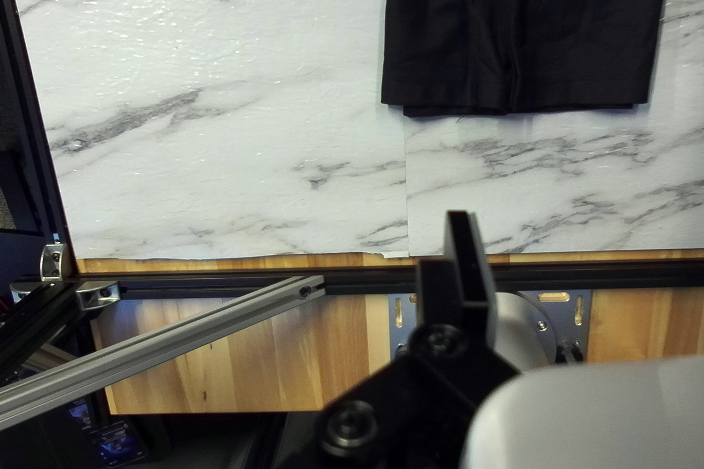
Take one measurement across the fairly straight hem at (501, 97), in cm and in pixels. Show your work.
Physical size ~ 21.0 cm
Edge pixels: (381, 97), (647, 97)
Apparent size = 647 - 381 = 266 px
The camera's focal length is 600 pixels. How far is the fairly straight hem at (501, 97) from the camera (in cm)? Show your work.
Distance = focal length * physical size / apparent size = 600 * 21.0 / 266 = 47.4 cm
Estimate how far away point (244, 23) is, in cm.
47.9
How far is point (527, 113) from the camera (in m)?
0.495
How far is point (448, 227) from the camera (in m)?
0.137
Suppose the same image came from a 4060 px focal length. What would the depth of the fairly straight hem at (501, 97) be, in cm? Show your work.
Distance = focal length * physical size / apparent size = 4060 * 21.0 / 266 = 320.5 cm
